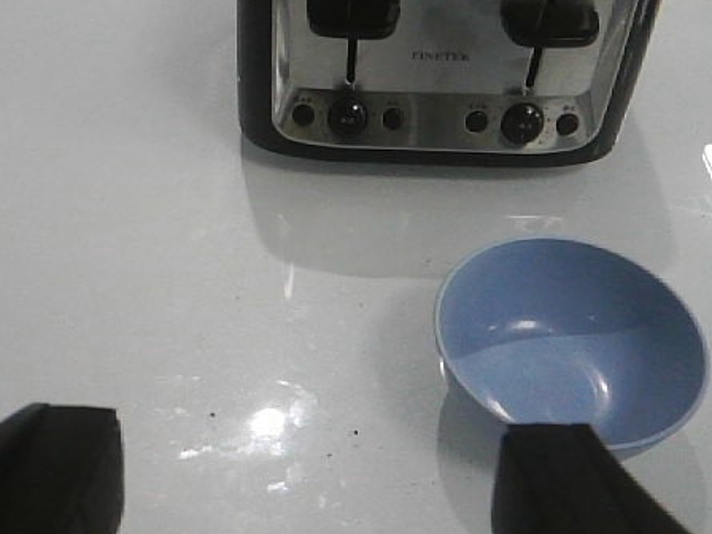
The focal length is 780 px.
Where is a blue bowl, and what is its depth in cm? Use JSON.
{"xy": [558, 331], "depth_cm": 44.9}
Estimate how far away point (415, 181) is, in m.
0.547
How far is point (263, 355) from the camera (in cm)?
44.7
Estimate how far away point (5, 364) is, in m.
0.440
